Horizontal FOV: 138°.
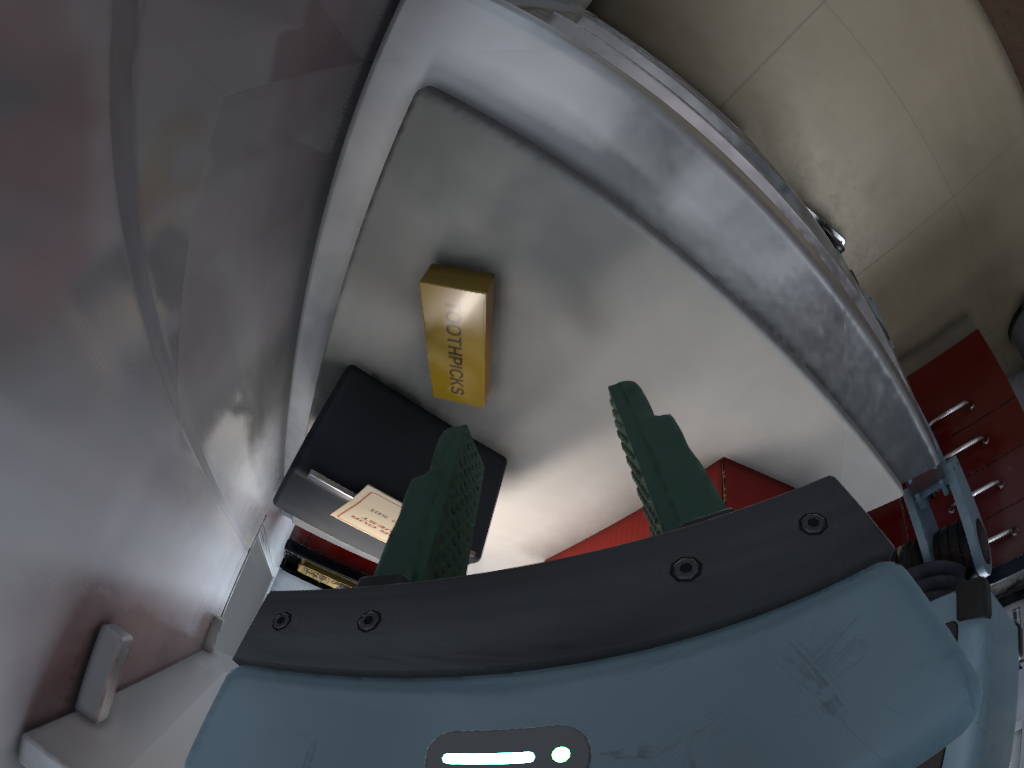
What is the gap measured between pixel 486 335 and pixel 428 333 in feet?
0.087

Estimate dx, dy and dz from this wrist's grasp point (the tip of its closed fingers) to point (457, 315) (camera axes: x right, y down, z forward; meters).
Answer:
(-0.034, -0.044, 0.021)

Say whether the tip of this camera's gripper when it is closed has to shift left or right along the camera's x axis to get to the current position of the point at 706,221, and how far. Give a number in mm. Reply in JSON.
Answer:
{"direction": "right", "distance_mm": 62}

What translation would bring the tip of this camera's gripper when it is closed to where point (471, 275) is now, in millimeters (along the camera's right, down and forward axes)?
(-28, -60, 16)

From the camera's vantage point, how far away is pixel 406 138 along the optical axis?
0.130m

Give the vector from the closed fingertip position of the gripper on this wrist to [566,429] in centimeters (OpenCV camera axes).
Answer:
(2.0, 1.0, 8.8)

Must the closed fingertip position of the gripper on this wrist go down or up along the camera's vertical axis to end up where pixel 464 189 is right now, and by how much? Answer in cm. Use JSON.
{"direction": "up", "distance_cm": 8.7}

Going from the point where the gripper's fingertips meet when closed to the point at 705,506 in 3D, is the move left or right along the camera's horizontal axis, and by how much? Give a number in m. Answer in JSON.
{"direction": "right", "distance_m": 0.028}

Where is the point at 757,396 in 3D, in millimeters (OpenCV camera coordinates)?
(120, 6, 185)

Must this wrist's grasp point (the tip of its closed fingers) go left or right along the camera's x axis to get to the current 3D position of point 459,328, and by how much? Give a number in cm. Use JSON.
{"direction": "left", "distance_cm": 3.4}

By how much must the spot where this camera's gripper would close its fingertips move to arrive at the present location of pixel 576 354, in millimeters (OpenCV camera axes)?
(18, -30, 42)

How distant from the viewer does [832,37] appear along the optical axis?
477mm

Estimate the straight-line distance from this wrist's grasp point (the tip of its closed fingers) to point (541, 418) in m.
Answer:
0.086

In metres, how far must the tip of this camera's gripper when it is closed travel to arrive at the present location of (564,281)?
0.059

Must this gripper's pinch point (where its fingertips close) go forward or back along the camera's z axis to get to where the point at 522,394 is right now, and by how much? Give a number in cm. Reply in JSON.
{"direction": "forward", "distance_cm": 7.3}

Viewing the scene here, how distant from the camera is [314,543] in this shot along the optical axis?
122.3cm

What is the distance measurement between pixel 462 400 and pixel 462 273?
7.3 cm

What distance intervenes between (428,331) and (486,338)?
0.085 feet

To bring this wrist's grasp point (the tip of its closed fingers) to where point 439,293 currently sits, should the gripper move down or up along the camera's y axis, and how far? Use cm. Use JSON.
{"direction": "up", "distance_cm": 5.2}

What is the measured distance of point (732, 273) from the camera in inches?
6.06
